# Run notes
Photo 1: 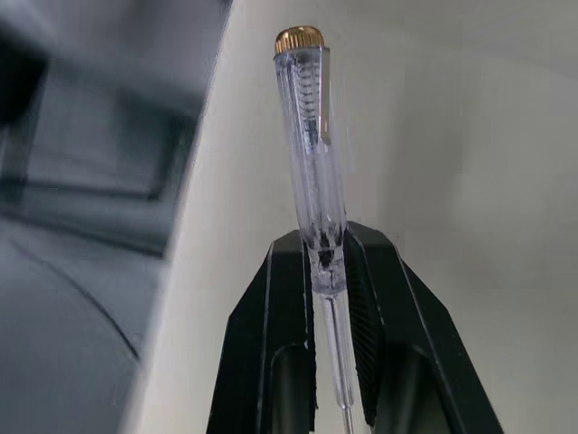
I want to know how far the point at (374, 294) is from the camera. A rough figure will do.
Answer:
The camera's distance to the point at (374, 294) comes out to 7 cm.
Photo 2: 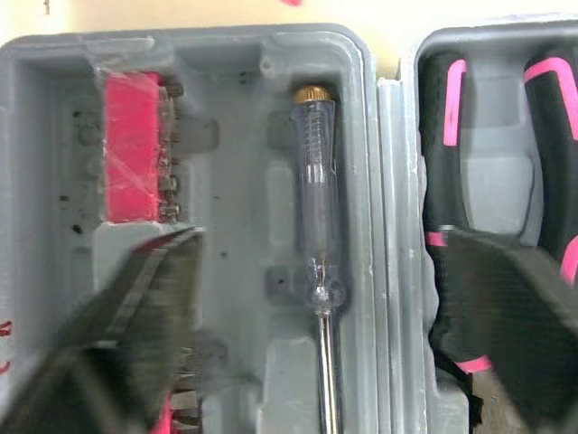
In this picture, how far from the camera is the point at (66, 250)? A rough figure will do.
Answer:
The point at (66, 250) is at a depth of 12 cm.
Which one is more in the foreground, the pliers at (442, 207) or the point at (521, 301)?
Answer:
Of the pliers at (442, 207) and the point at (521, 301), the lower depth value goes to the point at (521, 301).
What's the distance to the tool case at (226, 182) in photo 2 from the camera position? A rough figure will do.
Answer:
From where the picture was taken, the tool case at (226, 182) in photo 2 is about 12 cm away.
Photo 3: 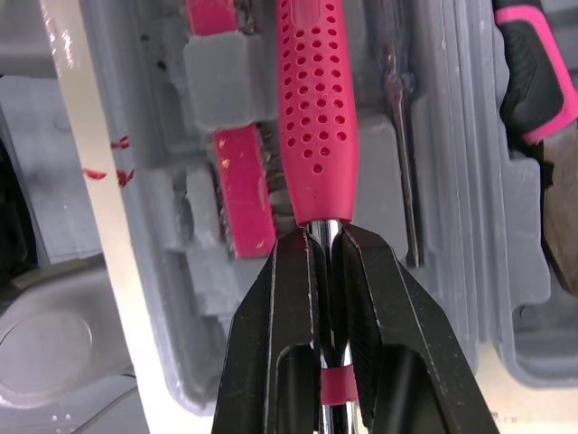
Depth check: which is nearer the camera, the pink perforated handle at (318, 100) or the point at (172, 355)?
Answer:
Of the pink perforated handle at (318, 100) and the point at (172, 355), the lower depth value goes to the pink perforated handle at (318, 100).
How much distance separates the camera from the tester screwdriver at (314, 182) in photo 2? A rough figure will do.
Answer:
The photo places the tester screwdriver at (314, 182) in photo 2 at a depth of 12 cm.
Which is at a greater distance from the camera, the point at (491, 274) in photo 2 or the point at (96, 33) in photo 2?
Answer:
Depth comparison of the point at (491, 274) in photo 2 and the point at (96, 33) in photo 2: the farther is the point at (96, 33) in photo 2.
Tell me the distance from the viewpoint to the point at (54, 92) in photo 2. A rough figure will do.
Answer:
The scene depth at the point at (54, 92) in photo 2 is 12 cm.
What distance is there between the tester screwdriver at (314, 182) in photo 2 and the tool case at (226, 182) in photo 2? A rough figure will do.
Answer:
The Euclidean distance from the tester screwdriver at (314, 182) in photo 2 to the tool case at (226, 182) in photo 2 measures 3 cm.
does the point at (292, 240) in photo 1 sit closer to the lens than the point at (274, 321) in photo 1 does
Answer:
no
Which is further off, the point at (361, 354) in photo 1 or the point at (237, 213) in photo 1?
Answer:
When the point at (361, 354) in photo 1 and the point at (237, 213) in photo 1 are compared by camera distance, the farther is the point at (237, 213) in photo 1.
